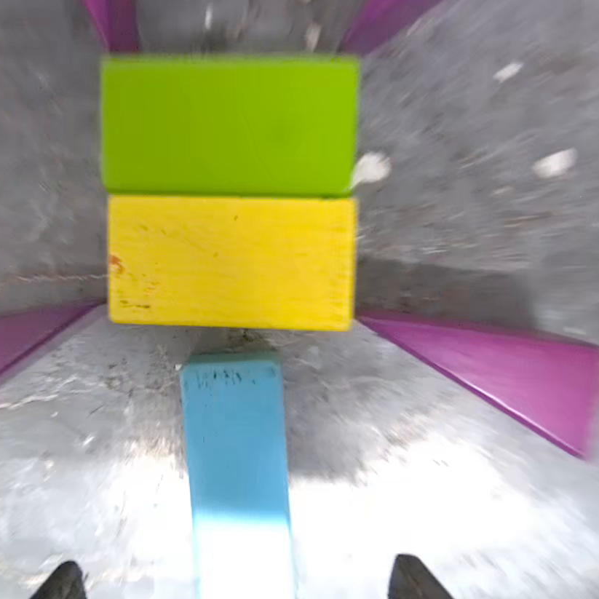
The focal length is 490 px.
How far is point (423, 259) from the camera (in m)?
0.143
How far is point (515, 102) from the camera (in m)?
0.137
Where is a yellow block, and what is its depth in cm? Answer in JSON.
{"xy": [228, 259], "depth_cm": 11.8}
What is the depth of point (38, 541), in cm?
16.0
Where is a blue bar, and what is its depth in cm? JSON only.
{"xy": [241, 506], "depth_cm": 13.9}
